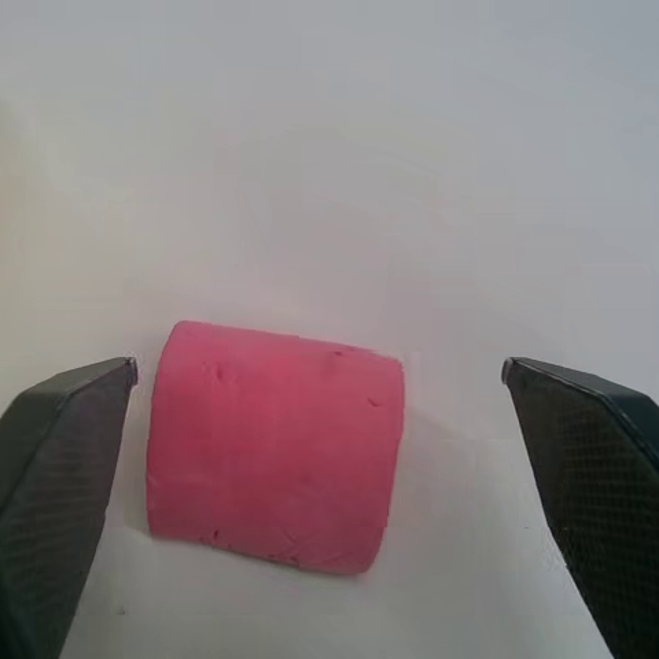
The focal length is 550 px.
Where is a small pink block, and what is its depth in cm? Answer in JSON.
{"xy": [276, 445], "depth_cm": 9.4}
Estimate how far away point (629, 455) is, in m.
0.065
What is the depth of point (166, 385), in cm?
9.7
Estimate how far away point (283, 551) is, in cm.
9.7
